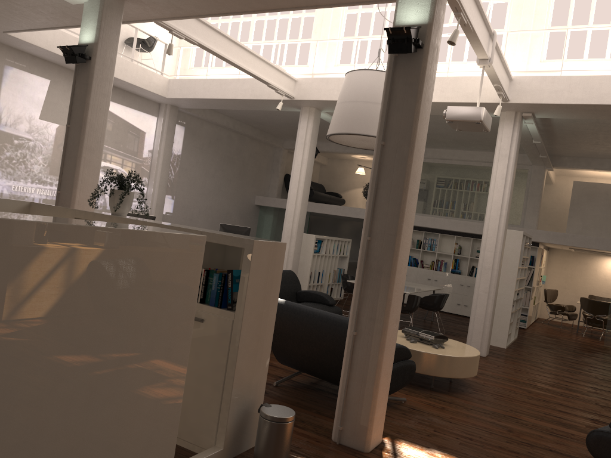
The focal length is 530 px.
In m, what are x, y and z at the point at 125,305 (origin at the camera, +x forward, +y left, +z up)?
(3.31, 1.13, -0.48)

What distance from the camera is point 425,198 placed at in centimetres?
1814

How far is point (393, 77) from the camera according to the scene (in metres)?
5.24

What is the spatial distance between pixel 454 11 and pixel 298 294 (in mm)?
6232

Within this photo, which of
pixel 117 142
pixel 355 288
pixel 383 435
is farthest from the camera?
pixel 117 142

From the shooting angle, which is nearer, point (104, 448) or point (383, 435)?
point (104, 448)

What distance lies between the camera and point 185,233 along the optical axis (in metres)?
3.78

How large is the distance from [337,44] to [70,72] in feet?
21.4

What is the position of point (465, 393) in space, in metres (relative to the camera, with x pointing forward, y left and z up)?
(7.76, -2.35, -2.42)

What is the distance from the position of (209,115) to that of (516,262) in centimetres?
1016

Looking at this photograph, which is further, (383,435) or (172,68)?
(172,68)

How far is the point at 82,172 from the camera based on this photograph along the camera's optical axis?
294 inches

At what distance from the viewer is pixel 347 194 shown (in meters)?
23.7

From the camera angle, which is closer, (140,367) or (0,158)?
(140,367)

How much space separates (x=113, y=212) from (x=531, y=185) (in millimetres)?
14124

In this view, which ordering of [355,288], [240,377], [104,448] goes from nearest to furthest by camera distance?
[104,448] < [240,377] < [355,288]

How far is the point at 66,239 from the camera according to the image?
288cm

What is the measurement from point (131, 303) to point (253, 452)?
2.19 m

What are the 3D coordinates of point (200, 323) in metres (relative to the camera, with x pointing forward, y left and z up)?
(4.66, 0.92, -0.83)

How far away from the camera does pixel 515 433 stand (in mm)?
6347

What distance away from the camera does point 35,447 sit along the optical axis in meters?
2.88

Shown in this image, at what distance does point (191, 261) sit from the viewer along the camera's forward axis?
12.5ft

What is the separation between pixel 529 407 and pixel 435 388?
51.6 inches
